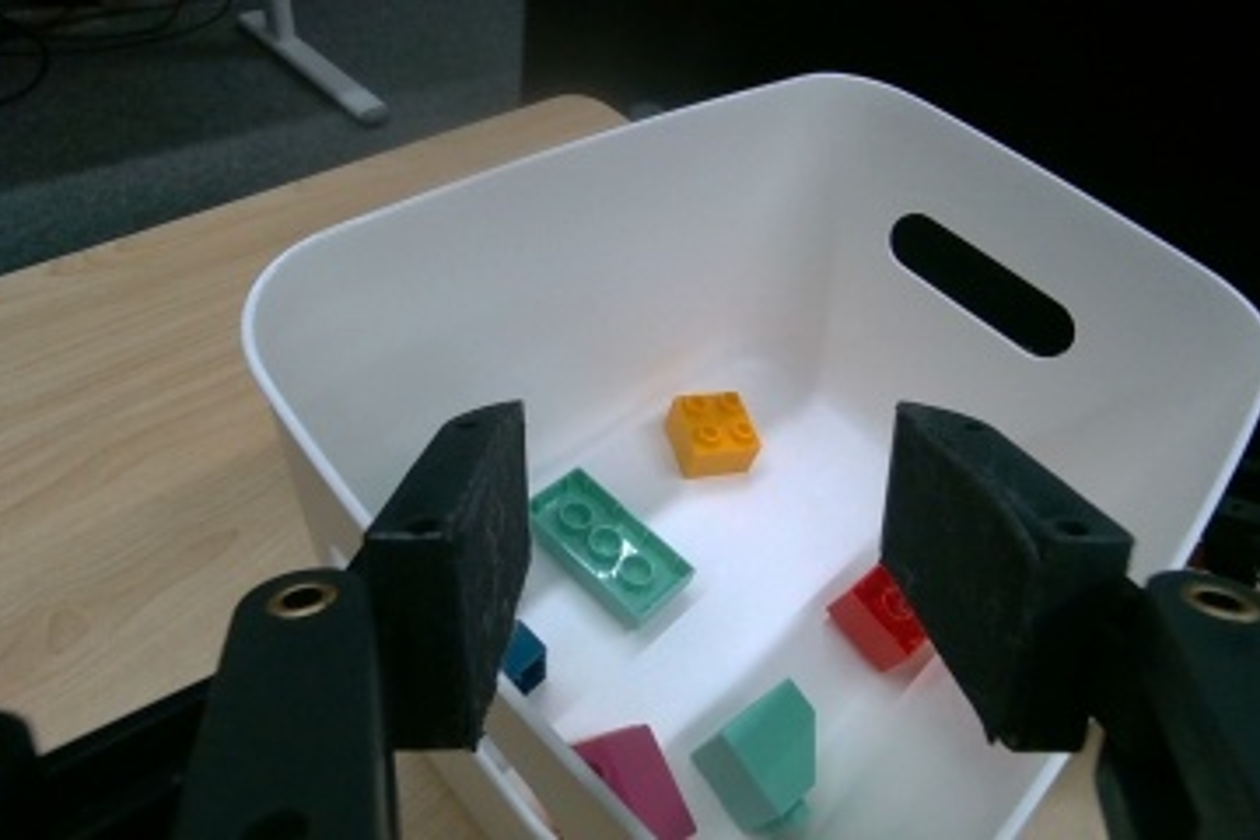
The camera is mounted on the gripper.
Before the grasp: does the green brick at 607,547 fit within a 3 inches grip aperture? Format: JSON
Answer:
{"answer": true}
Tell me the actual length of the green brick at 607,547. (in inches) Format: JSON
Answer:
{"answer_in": 2.5}
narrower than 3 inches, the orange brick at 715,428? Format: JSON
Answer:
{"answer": true}
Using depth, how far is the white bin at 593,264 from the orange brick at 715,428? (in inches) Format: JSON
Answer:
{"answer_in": 3.9}
